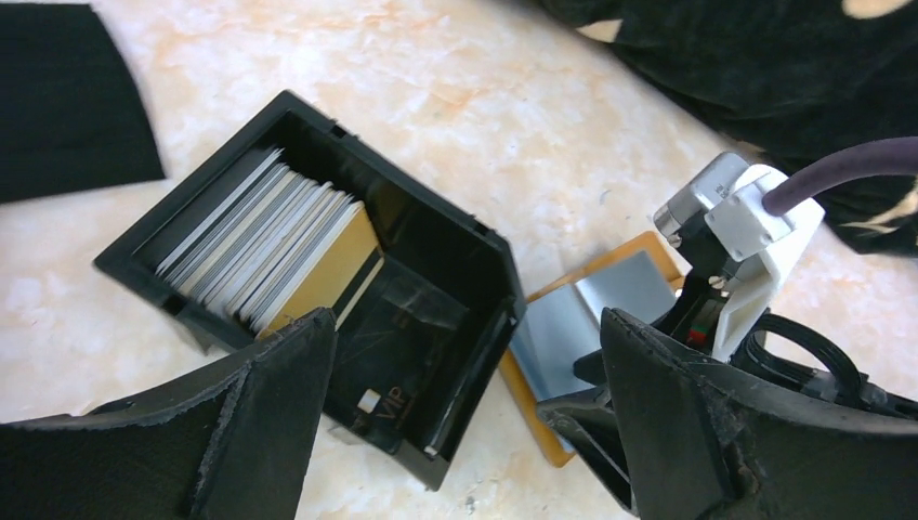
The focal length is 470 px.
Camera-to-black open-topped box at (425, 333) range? 29.6 centimetres
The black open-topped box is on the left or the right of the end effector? Left
